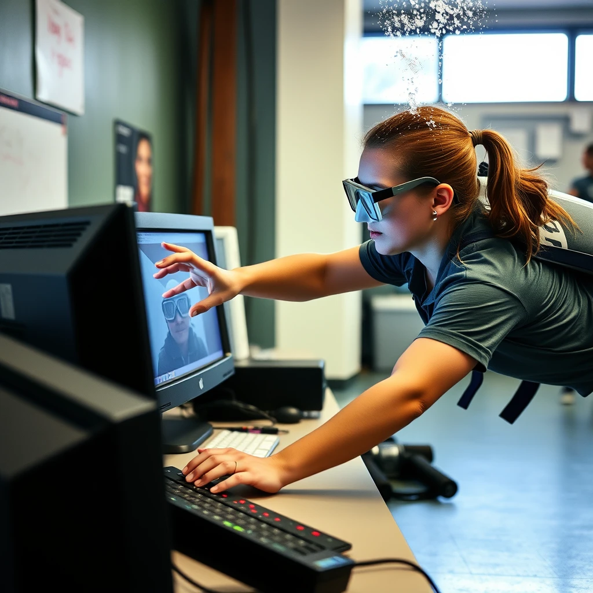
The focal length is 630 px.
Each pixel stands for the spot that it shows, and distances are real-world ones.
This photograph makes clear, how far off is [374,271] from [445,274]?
1.19 ft

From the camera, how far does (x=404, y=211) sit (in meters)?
1.16

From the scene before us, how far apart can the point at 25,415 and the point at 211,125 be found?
4185 mm

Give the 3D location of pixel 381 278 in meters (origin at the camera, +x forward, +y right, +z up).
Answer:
(1.49, 0.20, 0.04)

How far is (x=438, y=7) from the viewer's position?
3.60 ft

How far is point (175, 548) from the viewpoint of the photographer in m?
0.78

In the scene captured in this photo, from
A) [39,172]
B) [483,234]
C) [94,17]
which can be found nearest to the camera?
[483,234]

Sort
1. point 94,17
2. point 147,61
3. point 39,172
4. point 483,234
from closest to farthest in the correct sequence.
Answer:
point 483,234, point 39,172, point 94,17, point 147,61

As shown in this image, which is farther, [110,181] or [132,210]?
[110,181]

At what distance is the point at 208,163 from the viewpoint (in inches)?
175

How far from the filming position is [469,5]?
45.5 inches

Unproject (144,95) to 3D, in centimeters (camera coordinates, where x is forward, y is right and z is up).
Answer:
(342, -83, 109)

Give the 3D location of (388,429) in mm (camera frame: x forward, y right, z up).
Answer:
(926, 136, -195)

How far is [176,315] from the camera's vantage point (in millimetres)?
1195

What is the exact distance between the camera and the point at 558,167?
5.72 meters

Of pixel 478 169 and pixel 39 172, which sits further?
pixel 39 172

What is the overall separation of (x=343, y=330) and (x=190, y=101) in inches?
75.2

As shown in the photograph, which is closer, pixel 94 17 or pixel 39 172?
pixel 39 172

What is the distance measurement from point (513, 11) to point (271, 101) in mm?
2600

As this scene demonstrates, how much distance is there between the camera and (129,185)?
3.15m

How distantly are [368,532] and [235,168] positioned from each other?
371cm

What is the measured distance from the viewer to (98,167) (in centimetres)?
277

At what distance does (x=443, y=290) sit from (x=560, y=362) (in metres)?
0.33
